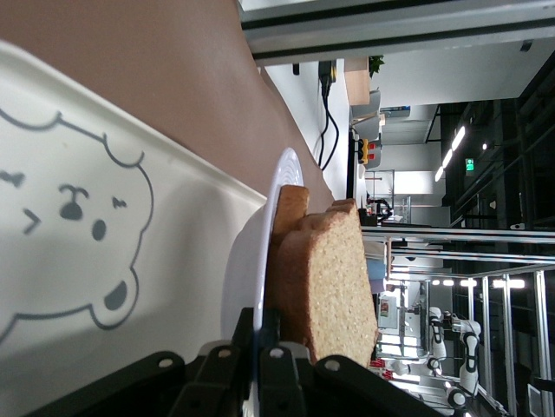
the spot at pixel (28,16) depth: 5 in
the spot at pixel (328,171) camera depth: 37 in
straight-line distance the spot at pixel (134,318) to the spot at pixel (2,146): 4 in
sensor-to-spot at pixel (153,69) distance: 8 in
the spot at pixel (471,231) compared to the spot at pixel (307,309), nearer: the spot at pixel (307,309)
